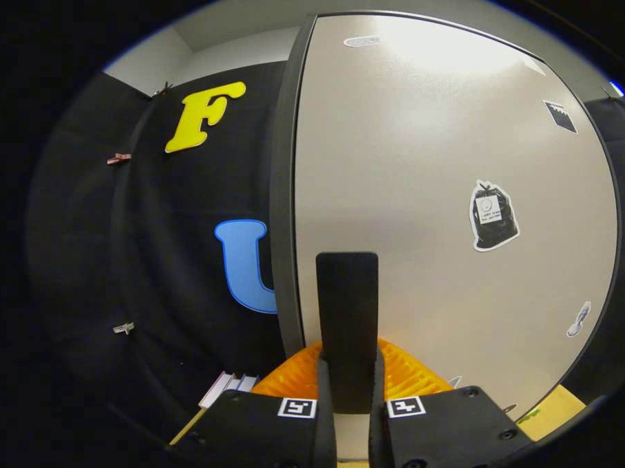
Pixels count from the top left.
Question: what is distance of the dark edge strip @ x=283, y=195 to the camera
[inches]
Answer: About 5.3 in.

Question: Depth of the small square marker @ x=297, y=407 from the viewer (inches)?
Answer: About 2.3 in.

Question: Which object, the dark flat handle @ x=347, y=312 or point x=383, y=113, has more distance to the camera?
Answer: Point x=383, y=113.

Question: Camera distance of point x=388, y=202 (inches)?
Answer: About 5.0 in.

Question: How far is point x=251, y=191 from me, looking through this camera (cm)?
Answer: About 60.8 cm.

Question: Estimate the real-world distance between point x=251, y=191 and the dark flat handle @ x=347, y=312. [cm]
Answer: About 57.0 cm.

